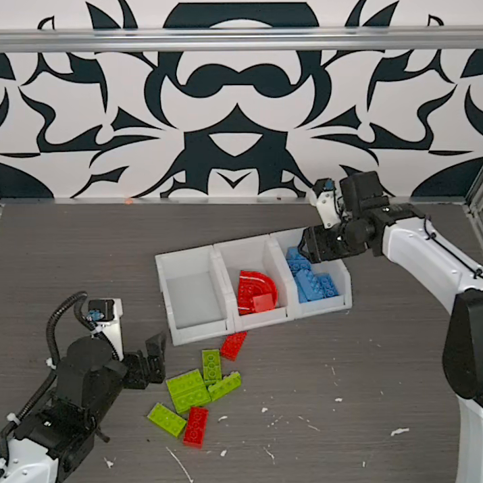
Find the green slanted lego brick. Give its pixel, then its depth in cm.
(230, 384), 92.9 cm
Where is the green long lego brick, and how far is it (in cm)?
(211, 358), 94.8 cm
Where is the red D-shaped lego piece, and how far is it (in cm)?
(255, 292), 103.8 cm
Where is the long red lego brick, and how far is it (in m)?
(231, 348), 0.979 m
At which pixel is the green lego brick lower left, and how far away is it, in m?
(165, 417), 0.883 m
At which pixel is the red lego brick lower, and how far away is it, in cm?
(196, 420), 88.2 cm
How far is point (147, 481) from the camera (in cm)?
84.0
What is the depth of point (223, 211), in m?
1.246
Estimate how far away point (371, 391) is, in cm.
94.2
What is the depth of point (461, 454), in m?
0.653
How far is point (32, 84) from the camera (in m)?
1.043
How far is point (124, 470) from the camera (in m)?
0.852
